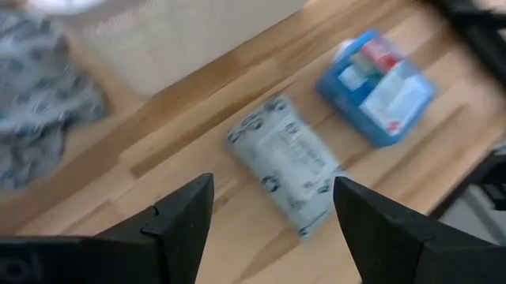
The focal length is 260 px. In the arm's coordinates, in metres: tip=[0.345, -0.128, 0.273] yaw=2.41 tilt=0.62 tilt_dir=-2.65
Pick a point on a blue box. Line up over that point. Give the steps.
Blue box: at (376, 90)
Going straight down, the gripper lands at: (219, 199)
Error right in the image: about 0.234 m
Error up in the image: about 0.163 m
Image right, in the arm's axes = (cos(yaw), sin(yaw)) = (cos(2.41), sin(2.41)) = (-0.744, 0.668)
Image up, in the arm's axes = (-sin(yaw), cos(yaw)) = (-0.668, -0.744)
Move = error right * image right + error up * image up = 0.234 * (-0.744, 0.668) + 0.163 * (-0.668, -0.744) = (-0.283, 0.035) m
Goal = tip + move = (0.345, -0.128) + (-0.283, 0.035) = (0.062, -0.093) m
Distance to move = sqrt((-0.283)^2 + 0.035^2) = 0.285 m
Lined up already (within 0.02 m)? 0.285 >= 0.02, so no
